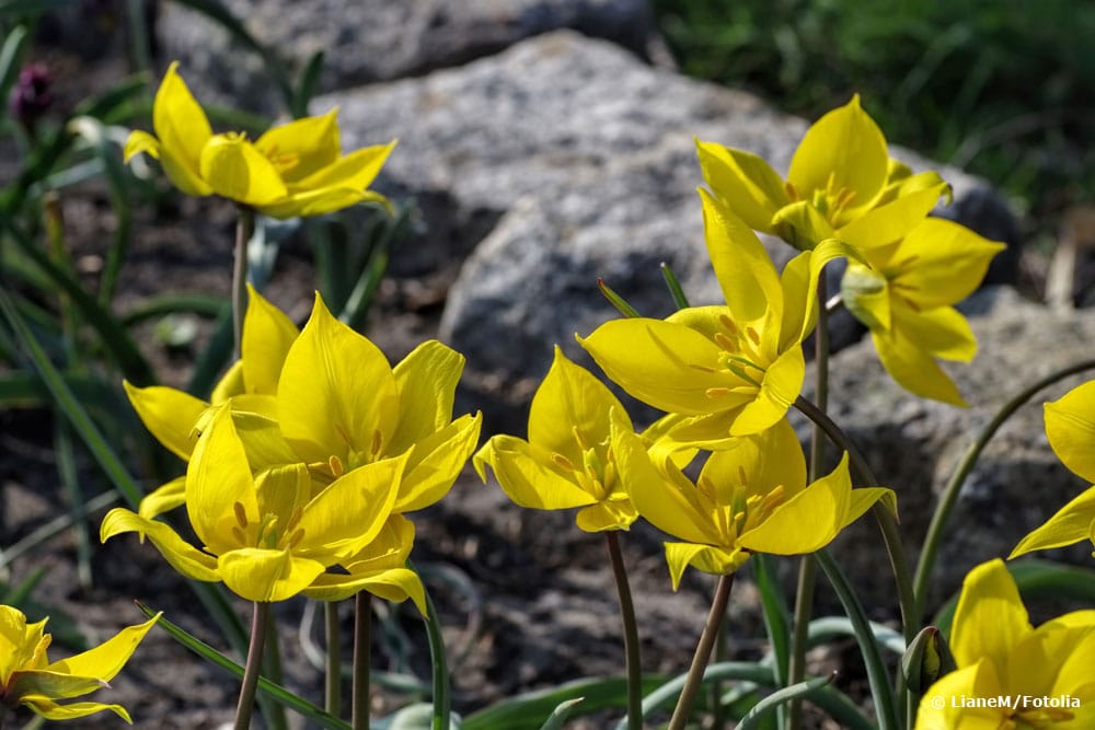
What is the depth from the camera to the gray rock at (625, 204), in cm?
210.8
